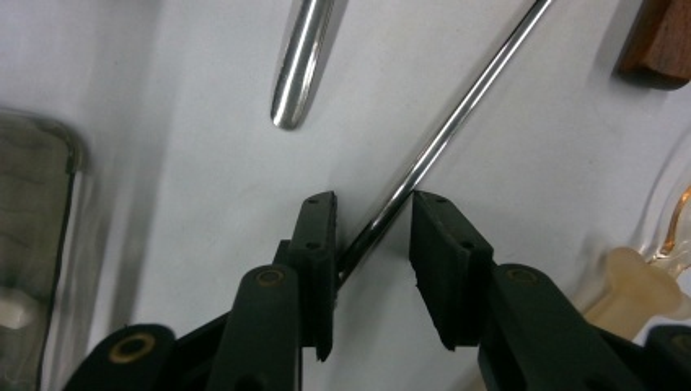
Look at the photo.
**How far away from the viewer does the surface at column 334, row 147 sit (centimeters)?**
Around 10.7 centimeters

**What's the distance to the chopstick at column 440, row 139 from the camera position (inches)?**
Around 4.1 inches

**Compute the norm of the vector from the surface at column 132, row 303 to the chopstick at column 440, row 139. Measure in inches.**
Around 4.4 inches

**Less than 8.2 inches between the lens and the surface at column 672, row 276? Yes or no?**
Yes

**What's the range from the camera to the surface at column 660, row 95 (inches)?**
Around 4.0 inches

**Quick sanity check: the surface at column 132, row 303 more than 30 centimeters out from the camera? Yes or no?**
No

